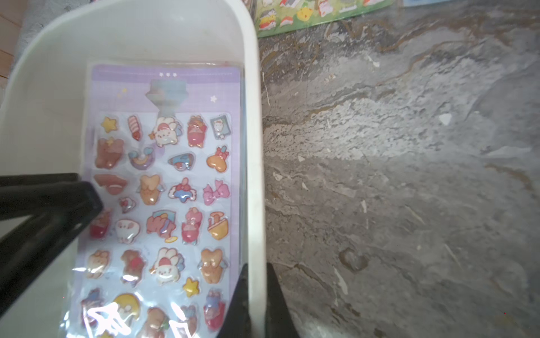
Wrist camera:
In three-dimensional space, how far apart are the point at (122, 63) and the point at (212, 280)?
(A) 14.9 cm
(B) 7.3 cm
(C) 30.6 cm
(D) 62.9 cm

A

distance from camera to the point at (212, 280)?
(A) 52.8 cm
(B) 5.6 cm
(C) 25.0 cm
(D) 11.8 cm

D

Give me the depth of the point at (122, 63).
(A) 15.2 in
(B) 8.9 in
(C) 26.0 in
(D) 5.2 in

D

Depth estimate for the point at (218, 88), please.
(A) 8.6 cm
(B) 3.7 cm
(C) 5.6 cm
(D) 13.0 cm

D

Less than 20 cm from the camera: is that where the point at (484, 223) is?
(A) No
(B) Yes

B

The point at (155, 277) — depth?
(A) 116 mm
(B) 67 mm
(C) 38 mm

A

